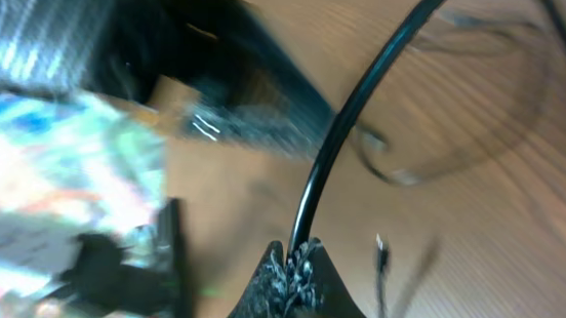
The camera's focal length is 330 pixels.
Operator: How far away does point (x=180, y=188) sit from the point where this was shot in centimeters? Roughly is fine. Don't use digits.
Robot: sixty-eight centimetres
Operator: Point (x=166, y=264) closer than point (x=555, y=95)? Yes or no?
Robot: no
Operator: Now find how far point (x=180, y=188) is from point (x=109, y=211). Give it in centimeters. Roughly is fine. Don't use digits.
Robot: fifty-four centimetres
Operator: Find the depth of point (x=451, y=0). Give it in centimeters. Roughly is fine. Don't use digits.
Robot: thirty-nine centimetres
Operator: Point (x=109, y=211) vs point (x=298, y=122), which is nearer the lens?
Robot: point (x=298, y=122)
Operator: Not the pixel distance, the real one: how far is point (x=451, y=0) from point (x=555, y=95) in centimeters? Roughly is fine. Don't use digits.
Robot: nineteen centimetres
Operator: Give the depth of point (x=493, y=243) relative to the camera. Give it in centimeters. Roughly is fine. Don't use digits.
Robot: twenty-four centimetres
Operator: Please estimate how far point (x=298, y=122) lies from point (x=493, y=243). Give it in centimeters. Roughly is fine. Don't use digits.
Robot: twenty centimetres
